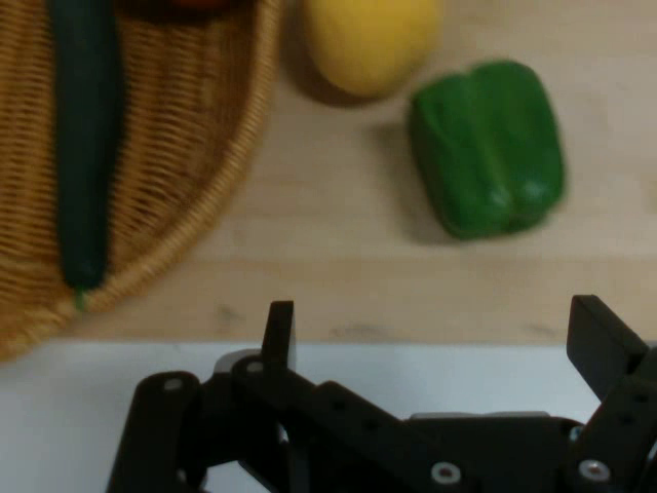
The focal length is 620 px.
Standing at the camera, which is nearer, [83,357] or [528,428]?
[528,428]

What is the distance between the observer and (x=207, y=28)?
380mm

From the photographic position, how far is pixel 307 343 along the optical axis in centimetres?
32.4

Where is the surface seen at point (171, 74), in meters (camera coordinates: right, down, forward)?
(-0.094, -0.102, 0.372)

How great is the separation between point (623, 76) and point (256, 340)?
25.9 cm

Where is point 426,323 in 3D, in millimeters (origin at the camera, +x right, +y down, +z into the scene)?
(51, 41, 325)

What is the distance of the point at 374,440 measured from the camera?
0.103 m

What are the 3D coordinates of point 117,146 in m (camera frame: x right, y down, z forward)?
(-0.116, -0.055, 0.343)

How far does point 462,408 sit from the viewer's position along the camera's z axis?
31.2 centimetres

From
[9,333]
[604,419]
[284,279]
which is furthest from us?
[284,279]

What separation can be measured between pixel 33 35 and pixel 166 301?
18.9cm

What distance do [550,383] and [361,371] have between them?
0.310 feet

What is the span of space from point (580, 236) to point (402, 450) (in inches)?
10.59

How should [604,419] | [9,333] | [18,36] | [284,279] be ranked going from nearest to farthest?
[604,419] < [9,333] < [284,279] < [18,36]

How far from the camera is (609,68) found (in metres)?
0.366

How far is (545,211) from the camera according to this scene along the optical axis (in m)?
0.300

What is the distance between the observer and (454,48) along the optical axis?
1.225 ft

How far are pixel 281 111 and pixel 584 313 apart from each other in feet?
0.783

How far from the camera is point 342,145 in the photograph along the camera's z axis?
0.358 m

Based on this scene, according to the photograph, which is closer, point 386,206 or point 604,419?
point 604,419

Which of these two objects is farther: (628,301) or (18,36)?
(18,36)

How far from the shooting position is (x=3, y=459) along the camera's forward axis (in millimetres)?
312

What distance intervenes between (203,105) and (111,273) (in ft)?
0.392
